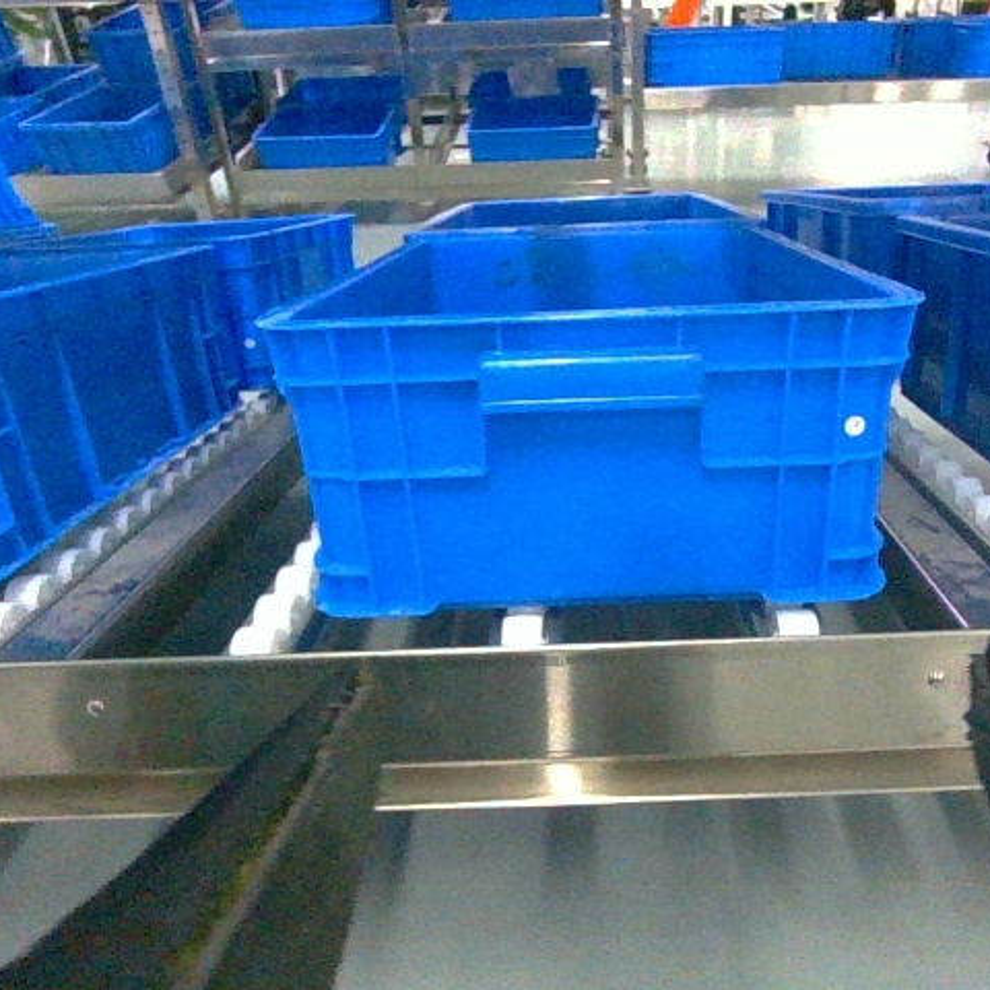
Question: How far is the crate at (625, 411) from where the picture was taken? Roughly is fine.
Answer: That's 40 cm.

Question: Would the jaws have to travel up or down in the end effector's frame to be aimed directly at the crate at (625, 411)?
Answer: Move down.

